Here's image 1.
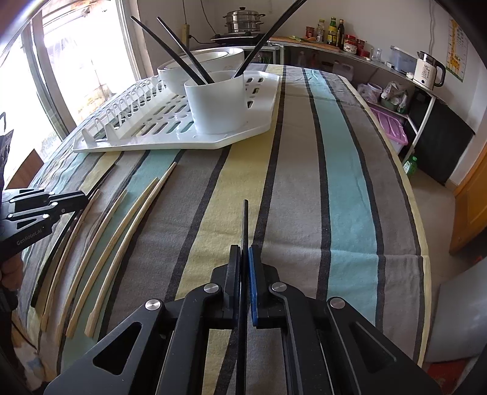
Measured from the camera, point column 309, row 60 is 36.5 inches away.
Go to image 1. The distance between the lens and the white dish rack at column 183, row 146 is 6.9 inches.
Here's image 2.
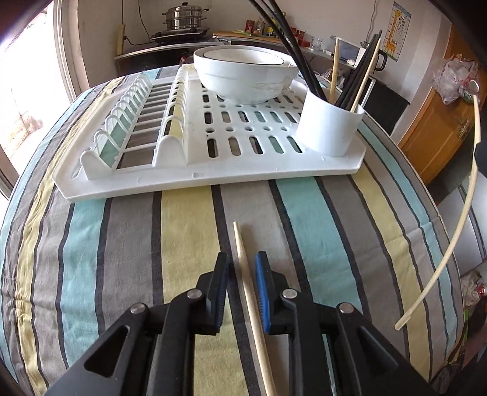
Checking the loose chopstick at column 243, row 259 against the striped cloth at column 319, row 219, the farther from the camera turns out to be the striped cloth.
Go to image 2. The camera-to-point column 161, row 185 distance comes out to 5.3 inches.
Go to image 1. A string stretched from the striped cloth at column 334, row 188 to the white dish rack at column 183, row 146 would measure 5.8 inches.
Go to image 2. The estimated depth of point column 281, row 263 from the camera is 4.9 inches.
